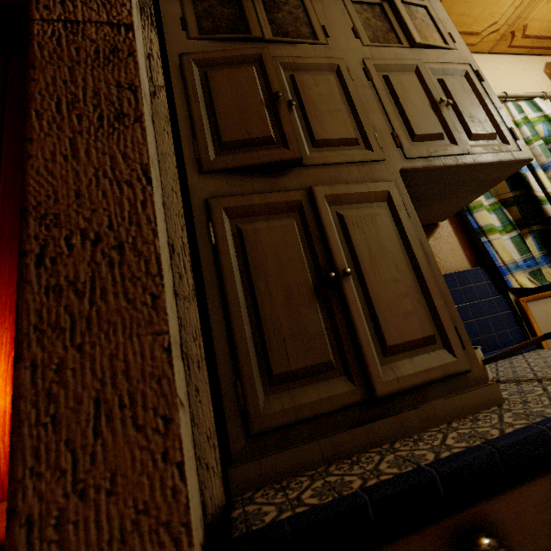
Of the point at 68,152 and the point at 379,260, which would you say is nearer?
the point at 68,152

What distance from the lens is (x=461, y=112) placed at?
1.08 m

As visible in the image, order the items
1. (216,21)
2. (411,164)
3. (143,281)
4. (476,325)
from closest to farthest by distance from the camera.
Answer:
(143,281) → (411,164) → (216,21) → (476,325)

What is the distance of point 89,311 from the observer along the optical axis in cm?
45

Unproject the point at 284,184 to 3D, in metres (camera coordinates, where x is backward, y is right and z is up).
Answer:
(-0.82, 0.03, 0.27)

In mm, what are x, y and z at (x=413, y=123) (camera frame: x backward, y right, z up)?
(-991, 497, 547)

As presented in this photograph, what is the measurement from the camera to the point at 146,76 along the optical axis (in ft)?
2.56

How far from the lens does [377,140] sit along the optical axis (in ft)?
3.07

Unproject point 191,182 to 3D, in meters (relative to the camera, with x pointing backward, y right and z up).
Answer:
(-0.77, -0.23, 0.26)

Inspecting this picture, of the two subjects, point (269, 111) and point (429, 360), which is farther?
point (269, 111)

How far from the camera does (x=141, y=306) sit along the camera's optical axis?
472 millimetres

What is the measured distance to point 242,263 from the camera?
72 cm

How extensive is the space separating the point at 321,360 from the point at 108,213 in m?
0.55

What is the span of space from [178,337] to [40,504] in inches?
11.3

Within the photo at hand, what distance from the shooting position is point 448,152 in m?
0.97

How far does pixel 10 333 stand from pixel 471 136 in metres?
1.87

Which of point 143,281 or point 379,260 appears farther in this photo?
point 379,260

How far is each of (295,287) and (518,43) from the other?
2.99m

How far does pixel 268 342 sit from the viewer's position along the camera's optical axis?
651mm

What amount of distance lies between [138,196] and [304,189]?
0.46m

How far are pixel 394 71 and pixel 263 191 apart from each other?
0.81 meters

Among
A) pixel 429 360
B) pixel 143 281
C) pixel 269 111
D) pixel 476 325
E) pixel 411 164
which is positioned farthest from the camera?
pixel 476 325

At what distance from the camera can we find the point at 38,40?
24.3 inches
